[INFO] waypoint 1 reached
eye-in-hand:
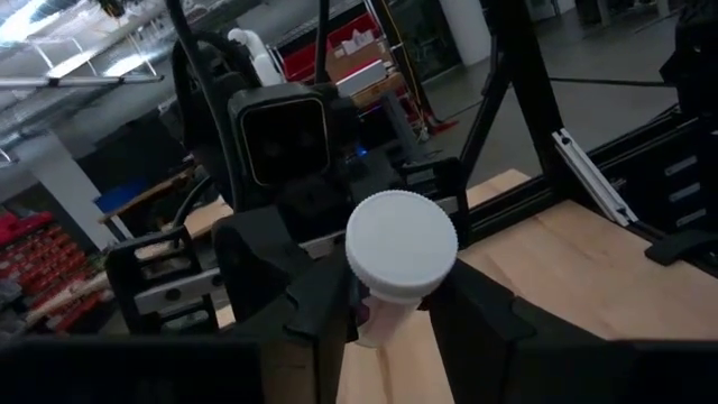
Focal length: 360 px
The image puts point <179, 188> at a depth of 3.2 metres.
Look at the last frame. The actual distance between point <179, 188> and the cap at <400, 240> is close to 3.5 metres.
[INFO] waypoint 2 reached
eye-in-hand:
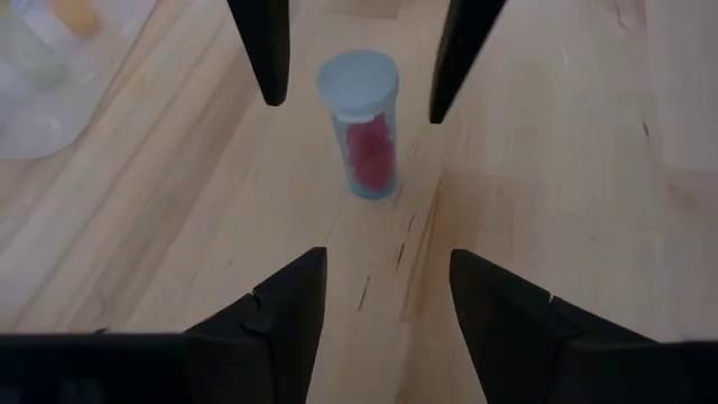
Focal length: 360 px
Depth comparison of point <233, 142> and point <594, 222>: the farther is point <233, 142>.
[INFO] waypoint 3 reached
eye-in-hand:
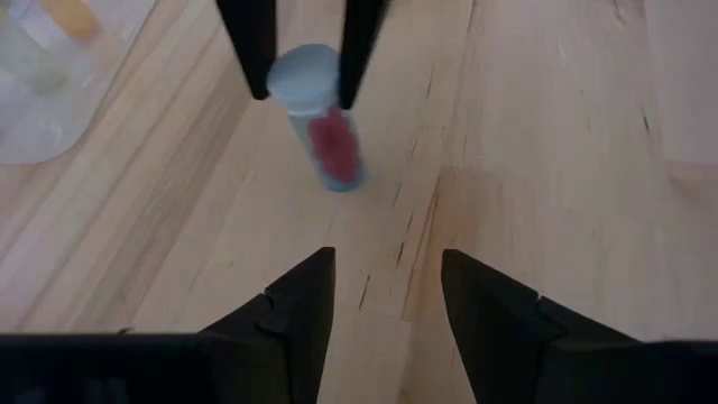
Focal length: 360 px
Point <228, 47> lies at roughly 0.2 metres from the camera.
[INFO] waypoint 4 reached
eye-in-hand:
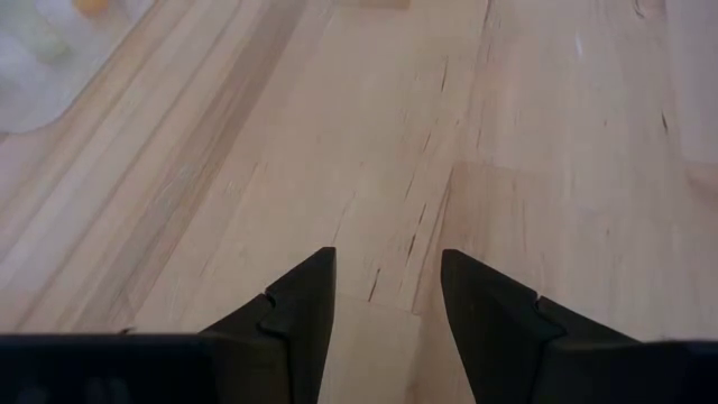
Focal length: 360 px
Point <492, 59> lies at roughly 0.2 metres from the camera.
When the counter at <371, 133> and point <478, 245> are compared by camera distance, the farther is the counter at <371, 133>.
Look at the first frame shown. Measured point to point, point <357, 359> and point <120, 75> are 5.4 metres apart.
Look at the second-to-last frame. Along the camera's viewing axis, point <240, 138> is 0.2 metres out.
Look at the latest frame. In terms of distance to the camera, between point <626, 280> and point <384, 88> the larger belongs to point <384, 88>.
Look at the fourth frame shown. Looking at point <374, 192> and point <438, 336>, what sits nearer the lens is point <438, 336>.
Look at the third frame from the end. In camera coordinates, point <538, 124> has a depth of 0.2 metres.
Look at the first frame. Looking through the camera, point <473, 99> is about 4.3 metres away.
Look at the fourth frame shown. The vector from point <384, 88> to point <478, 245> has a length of 0.1 metres.
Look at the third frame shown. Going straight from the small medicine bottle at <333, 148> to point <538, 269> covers 0.1 metres.
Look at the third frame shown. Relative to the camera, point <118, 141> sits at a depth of 0.2 metres.
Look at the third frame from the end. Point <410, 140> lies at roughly 0.2 metres from the camera.
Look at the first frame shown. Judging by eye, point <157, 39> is 4.5 metres from the camera.
